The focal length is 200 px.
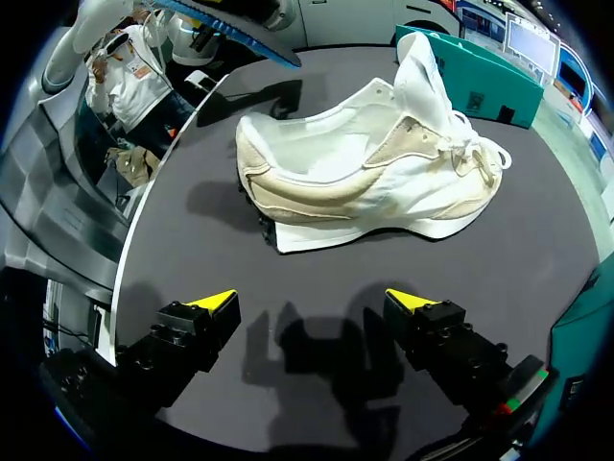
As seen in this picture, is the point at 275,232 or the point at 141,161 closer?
the point at 275,232

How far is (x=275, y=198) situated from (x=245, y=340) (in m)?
0.132

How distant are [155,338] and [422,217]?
19.6cm

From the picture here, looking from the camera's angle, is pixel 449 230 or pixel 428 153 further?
pixel 449 230

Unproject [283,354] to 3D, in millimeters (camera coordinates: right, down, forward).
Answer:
(-24, 115, 147)

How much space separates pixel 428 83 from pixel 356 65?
1.707 feet

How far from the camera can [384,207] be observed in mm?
146

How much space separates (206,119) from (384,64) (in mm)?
524

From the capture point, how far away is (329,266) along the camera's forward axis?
0.602ft

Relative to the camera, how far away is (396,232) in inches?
7.45

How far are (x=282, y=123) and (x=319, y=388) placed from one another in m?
0.219

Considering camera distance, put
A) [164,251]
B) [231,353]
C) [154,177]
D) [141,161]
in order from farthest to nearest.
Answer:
[141,161]
[154,177]
[164,251]
[231,353]

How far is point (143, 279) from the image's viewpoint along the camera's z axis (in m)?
0.208

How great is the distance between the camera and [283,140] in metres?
0.141

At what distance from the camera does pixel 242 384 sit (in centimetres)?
13.4

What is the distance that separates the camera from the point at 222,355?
150mm

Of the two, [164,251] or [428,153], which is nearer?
[428,153]

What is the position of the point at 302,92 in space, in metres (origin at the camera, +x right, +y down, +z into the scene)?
(-0.019, -0.280, 0.381)

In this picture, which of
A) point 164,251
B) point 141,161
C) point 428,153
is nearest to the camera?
point 428,153

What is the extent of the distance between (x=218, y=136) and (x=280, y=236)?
11.43 inches

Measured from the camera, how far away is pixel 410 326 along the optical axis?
0.074m

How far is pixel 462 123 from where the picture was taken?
0.405ft

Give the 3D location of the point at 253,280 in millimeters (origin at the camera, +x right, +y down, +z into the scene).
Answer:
(-56, 58, 187)
